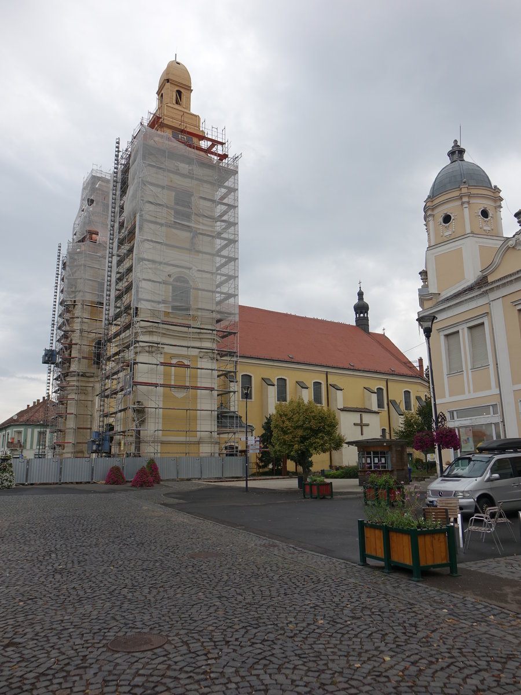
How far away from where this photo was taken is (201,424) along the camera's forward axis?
36.4 m

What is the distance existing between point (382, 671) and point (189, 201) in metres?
38.0

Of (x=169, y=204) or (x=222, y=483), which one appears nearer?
(x=222, y=483)

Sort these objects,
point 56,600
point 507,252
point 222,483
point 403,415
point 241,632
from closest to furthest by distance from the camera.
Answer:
point 241,632, point 56,600, point 507,252, point 222,483, point 403,415

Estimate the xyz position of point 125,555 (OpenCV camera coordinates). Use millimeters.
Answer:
(-2338, 3590, 9156)

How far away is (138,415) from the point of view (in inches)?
1356

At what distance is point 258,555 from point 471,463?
7597mm

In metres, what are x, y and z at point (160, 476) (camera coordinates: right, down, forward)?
(-5.86, 7.55, 30.91)

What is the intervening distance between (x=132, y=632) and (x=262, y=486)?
24977mm

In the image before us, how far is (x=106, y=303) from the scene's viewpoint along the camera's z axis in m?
42.8

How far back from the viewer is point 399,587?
7031mm

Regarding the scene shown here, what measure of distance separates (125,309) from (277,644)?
3415 centimetres

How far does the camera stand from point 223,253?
41.3 meters

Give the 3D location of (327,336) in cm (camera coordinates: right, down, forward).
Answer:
(688, -116, 5450)

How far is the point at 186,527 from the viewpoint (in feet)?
41.7

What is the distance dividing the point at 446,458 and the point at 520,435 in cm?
400

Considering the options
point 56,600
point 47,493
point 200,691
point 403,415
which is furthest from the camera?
point 403,415

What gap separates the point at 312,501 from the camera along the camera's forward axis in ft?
65.5

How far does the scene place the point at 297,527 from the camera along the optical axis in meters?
12.8

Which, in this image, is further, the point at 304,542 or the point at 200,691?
the point at 304,542

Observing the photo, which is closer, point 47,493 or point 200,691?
point 200,691

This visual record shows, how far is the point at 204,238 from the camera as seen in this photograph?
130 feet

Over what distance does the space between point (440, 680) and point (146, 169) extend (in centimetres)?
3742
